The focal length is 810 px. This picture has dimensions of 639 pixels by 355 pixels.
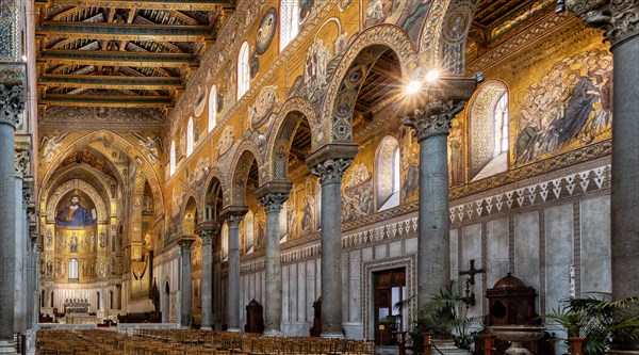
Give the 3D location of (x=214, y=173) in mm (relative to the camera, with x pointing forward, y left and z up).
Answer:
(33469, 4345, 176)

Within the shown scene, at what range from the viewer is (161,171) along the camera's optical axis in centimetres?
4794

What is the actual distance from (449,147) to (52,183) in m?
51.1

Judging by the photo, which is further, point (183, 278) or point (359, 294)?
point (183, 278)

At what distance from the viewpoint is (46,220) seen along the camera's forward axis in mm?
68188

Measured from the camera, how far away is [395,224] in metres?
24.0

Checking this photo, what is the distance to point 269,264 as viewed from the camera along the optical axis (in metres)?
24.2

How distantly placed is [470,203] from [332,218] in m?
3.40

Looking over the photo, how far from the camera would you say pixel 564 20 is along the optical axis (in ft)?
55.1

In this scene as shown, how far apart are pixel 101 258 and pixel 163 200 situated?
956 inches

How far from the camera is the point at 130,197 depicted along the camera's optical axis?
55500 millimetres

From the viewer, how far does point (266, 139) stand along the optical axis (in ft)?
83.5

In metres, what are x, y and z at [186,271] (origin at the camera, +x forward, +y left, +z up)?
(39.75, 6.52, -4.61)

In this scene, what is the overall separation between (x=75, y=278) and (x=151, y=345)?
59816 millimetres

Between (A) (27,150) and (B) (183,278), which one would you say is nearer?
(A) (27,150)

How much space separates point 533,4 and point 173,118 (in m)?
31.3

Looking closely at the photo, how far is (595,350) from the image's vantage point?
8.84 metres

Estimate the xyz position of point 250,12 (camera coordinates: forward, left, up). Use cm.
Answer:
(2909, 247, 594)

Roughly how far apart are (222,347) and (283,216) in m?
14.4

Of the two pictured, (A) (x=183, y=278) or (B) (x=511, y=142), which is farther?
(A) (x=183, y=278)

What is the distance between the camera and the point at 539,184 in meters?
17.1

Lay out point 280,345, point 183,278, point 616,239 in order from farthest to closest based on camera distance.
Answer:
1. point 183,278
2. point 280,345
3. point 616,239

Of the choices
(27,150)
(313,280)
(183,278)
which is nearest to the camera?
(27,150)
